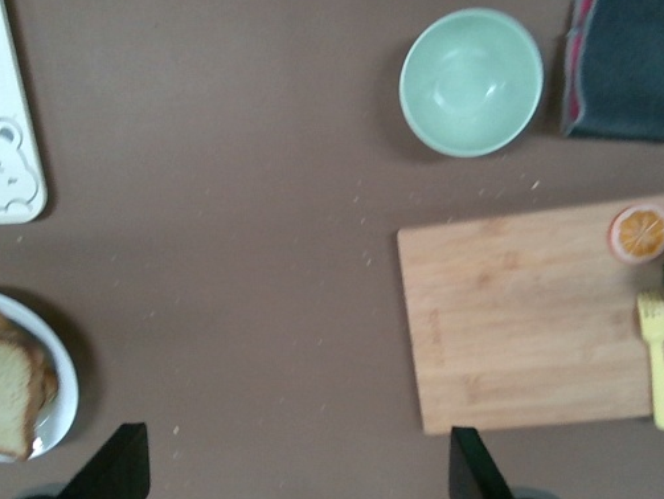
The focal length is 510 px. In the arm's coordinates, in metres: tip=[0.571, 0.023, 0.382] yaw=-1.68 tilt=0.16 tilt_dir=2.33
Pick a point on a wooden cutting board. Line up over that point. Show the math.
Wooden cutting board: at (521, 299)
Going straight down, the gripper lands at: (362, 222)
Gap right in the picture ≈ 0.165 m
Gap up in the picture ≈ -0.076 m
Picture right, in the arm's axes = (cos(yaw), sin(yaw)) = (cos(-1.68), sin(-1.68)) = (-0.109, -0.994)
Picture up, in the arm's axes = (-sin(yaw), cos(yaw)) = (0.994, -0.109)
Move = gap right · picture right + gap up · picture up = 0.165 · (-0.109, -0.994) + (-0.076) · (0.994, -0.109) = (-0.094, -0.156) m
Goal = tip + move = (0.571, 0.023) + (-0.094, -0.156) = (0.477, -0.133) m
Distance to move = √((-0.094)² + (-0.156)²) = 0.182 m
Lined up before moving (within 0.02 m)? 0.182 ≥ 0.02, so no
